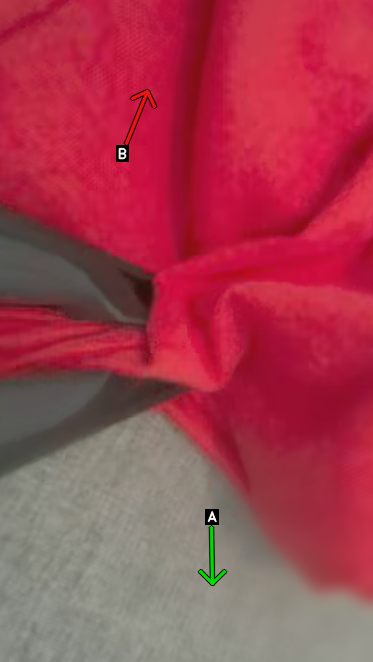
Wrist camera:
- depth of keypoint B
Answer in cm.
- 9.8 centimetres.
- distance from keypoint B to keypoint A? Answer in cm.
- 9.7 centimetres.
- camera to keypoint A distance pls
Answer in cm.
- 9.7 centimetres.
